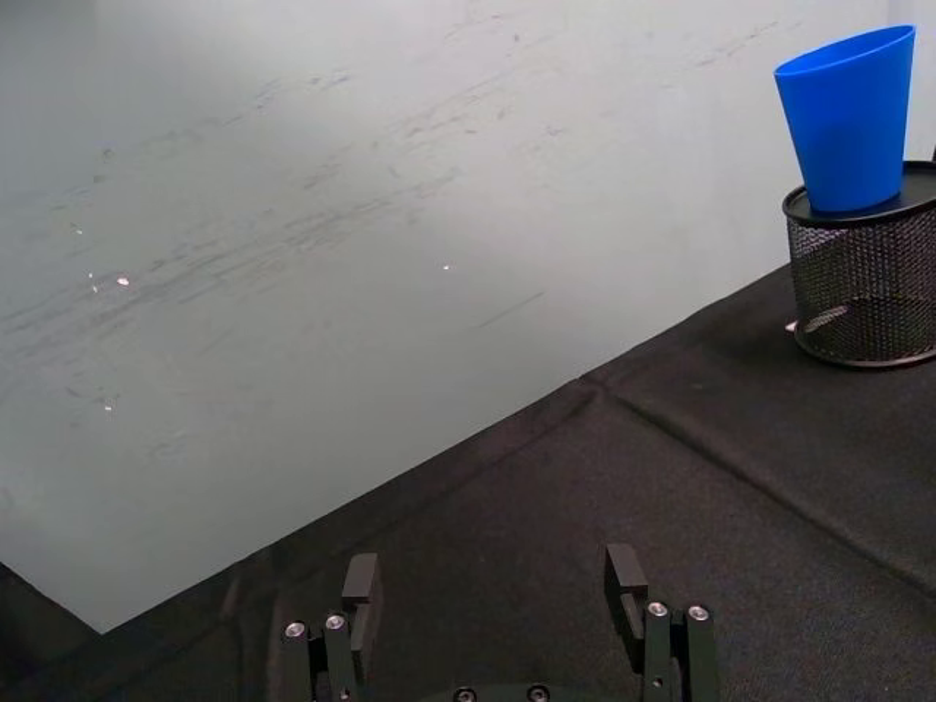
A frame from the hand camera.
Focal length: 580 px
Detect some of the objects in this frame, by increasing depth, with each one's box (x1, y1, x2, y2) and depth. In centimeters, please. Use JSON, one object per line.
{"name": "blue plastic cup", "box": [775, 25, 916, 212], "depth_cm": 29.0}
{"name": "black mesh basket", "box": [782, 162, 936, 367], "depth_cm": 32.1}

